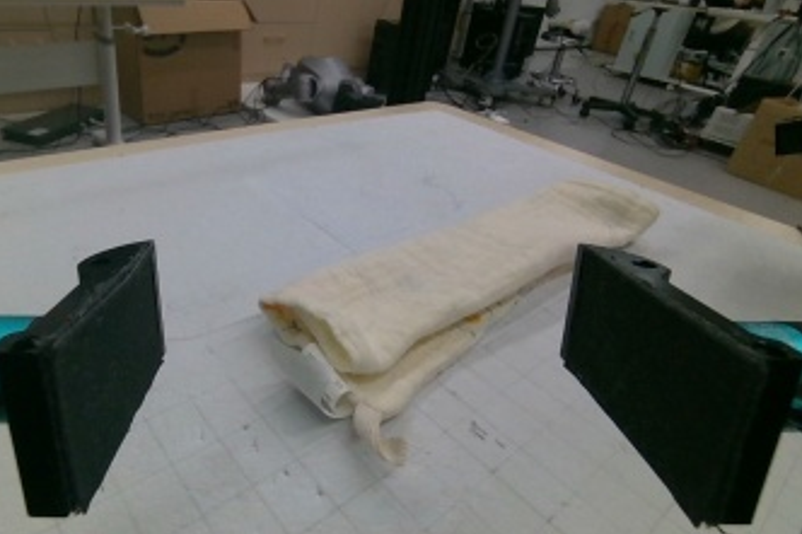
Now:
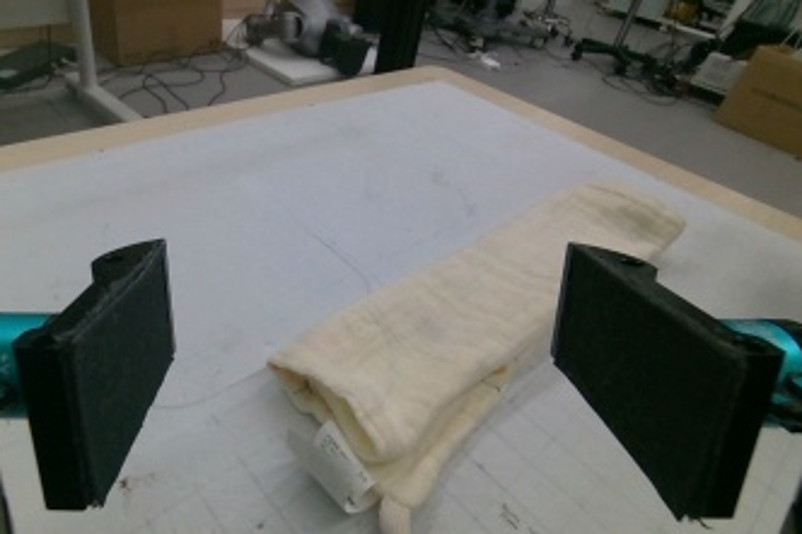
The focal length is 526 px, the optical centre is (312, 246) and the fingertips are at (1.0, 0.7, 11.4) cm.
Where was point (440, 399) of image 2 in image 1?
[414, 330]
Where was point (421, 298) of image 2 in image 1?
[403, 260]
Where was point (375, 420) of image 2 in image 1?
[351, 337]
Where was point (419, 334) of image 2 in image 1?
[399, 287]
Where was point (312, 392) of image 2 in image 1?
[299, 328]
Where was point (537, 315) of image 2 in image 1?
[509, 272]
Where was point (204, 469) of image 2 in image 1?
[197, 385]
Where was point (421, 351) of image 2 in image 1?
[400, 299]
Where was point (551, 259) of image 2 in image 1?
[528, 234]
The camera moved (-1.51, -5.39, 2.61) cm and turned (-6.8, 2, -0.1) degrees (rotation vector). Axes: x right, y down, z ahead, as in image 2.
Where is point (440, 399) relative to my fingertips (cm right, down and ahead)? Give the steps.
Same point in image 1: (414, 330)
Lens distortion: small
Corrected for the turn = (414, 330) rotated by (6.8, -2, 0.1) degrees = (394, 267)
Parallax in y = 267 − 399 = -132 px
Pixels from centre = 267 − 246 = 21 px
Depth = (focal length × move down − pixels from centre × move ahead) ÷ parallax = (526 × (-5.39) − 21 × 2.61) ÷ (-132) = (-2835.14 − 54.81) ÷ (-132) = -2889.95 ÷ (-132) = 21.9 cm
Right of the camera = (x − centre x) × depth ÷ focal length = (440 − 312) × 21.9 ÷ 526 = 5.3 cm
Down from the camera = (y − centre y) × depth ÷ focal length = (399 − 246) × 21.9 ÷ 526 = 6.4 cm
From the fingertips = (right, down, depth) − fingertips = (5.3, 6.4, 21.9) − (1.0, 0.7, 11.4) = (4.3, 5.7, 10.5) cm
If I closed now, would that point be between the fingertips? no
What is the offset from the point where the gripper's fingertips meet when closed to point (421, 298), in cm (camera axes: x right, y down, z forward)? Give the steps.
Same point in image 1: (403, 260)
Lens distortion: small
Corrected for the turn = (403, 260) rotated by (6.8, -2, 0.1) degrees = (385, 198)
Parallax in y = 198 − 298 = -100 px
Pixels from centre = 198 − 246 = -48 px
Depth = (focal length × move down − pixels from centre × move ahead) ÷ parallax = (526 × (-5.39) − (-48) × 2.61) ÷ (-100) = (-2835.14 − (-125.28)) ÷ (-100) = -2709.86 ÷ (-100) = 27.1 cm
Right of the camera = (x − centre x) × depth ÷ focal length = (421 − 312) × 27.1 ÷ 526 = 5.6 cm
Down from the camera = (y − centre y) × depth ÷ focal length = (298 − 246) × 27.1 ÷ 526 = 2.7 cm
From the fingertips = (right, down, depth) − fingertips = (5.6, 2.7, 27.1) − (1.0, 0.7, 11.4) = (4.6, 2.0, 15.7) cm
If I closed now, would that point be between the fingertips? no
